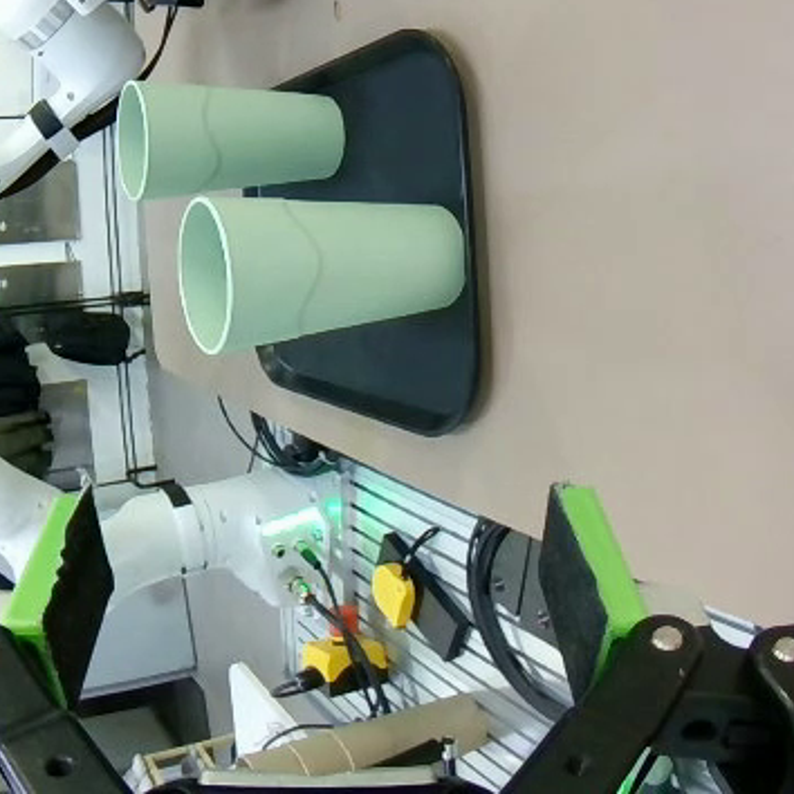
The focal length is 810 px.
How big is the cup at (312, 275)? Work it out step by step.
True size ~ 17.1 cm
Endpoints: (180, 275), (465, 275)
Apparent size = 465 - 180 = 285 px
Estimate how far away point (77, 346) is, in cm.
394.2
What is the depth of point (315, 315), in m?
0.441
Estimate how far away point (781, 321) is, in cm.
29.6
